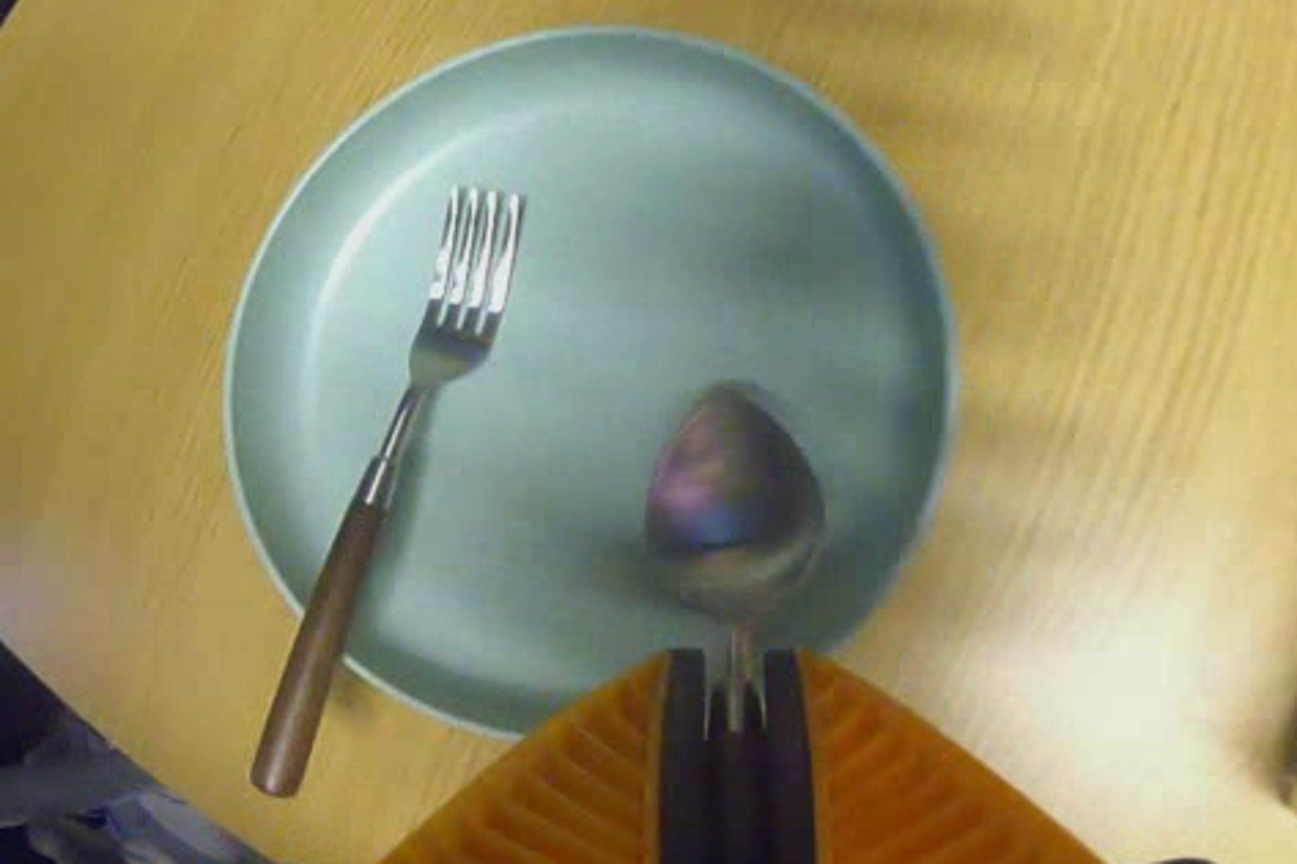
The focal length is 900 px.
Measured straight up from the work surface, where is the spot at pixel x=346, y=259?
Approximately 0.6 inches
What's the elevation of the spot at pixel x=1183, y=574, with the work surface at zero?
Approximately 0.0 inches
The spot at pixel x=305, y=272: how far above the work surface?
Approximately 0.9 inches
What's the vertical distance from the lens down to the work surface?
Approximately 9.1 inches
